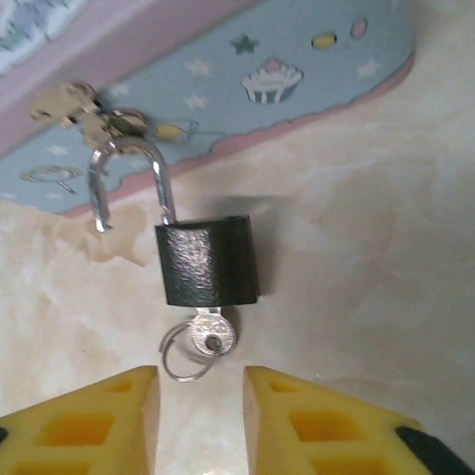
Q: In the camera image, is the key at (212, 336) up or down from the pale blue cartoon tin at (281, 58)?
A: Down.
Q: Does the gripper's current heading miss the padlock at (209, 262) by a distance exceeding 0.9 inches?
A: No.
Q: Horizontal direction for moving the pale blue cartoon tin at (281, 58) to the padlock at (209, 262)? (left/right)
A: Left.
